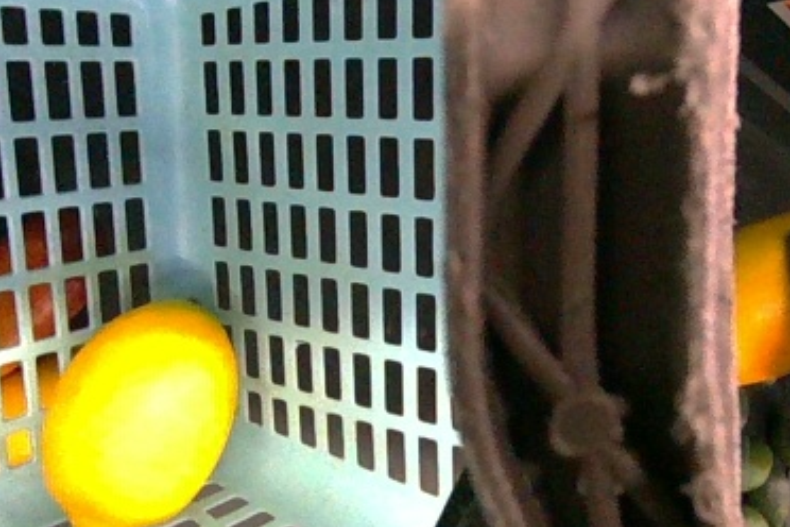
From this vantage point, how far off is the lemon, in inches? Approx. 11.6 inches.
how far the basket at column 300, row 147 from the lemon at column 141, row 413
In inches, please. Approx. 4.3 inches.
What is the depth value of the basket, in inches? Approx. 11.9 inches.
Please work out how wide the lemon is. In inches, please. Approx. 3.3 inches.
